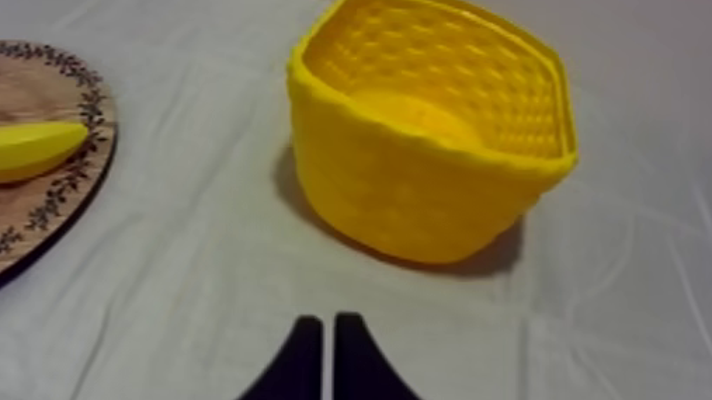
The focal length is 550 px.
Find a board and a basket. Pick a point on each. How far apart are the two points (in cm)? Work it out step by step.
Board: pixel (17, 228), depth ≈ 29.0 cm
Basket: pixel (424, 136), depth ≈ 27.3 cm
Gap in the image plane ≈ 24.6 cm
Depth gap = 29.0 - 27.3 = 1.7 cm
Distance = √(gap in the image plane² + depth gap²) = √(24.6² + 1.7²) = 24.7 cm
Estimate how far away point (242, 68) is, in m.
0.466
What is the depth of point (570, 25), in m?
0.568
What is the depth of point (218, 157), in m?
0.383
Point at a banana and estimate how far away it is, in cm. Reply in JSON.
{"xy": [2, 148], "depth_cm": 29.5}
